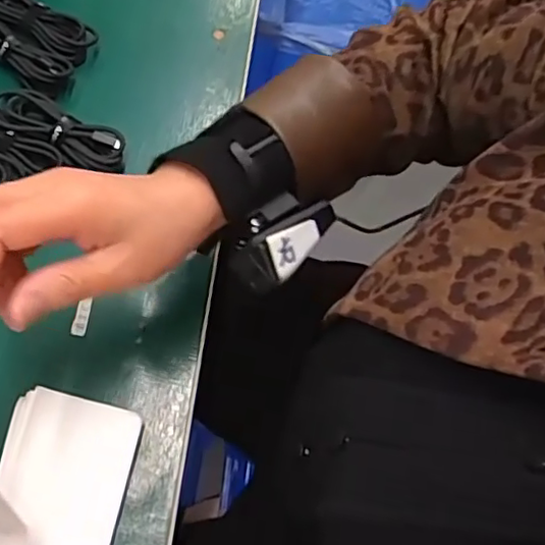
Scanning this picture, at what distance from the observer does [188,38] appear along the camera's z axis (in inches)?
20.27

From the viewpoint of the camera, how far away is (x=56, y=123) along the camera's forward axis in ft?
1.458

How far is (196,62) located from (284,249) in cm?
23.4

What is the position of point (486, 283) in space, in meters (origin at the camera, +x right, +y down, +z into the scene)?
(0.081, 0.003, 0.269)

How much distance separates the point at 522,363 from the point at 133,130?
13.49 inches

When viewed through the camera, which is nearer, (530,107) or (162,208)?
(162,208)

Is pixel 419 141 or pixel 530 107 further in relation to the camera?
pixel 419 141

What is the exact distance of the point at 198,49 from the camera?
51.0cm

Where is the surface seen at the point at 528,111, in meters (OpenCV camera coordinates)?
(0.122, -0.082, 0.335)

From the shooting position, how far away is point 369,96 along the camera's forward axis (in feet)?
1.178

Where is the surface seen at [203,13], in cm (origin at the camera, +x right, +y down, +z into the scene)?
(-6.3, -22.6, 52.1)

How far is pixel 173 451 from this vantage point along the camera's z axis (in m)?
0.392

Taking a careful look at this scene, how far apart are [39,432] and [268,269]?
181 mm

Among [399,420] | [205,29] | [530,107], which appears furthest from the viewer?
[205,29]

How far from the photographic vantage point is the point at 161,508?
38.0 centimetres

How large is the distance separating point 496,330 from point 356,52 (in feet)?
0.637

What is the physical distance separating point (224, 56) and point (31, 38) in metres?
0.164

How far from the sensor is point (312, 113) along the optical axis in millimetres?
351

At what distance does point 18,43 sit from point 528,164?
388 mm

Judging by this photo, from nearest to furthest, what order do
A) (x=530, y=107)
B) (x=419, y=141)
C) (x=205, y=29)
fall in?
(x=530, y=107), (x=419, y=141), (x=205, y=29)

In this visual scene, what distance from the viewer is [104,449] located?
0.382m

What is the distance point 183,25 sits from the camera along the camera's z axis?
1.701 feet
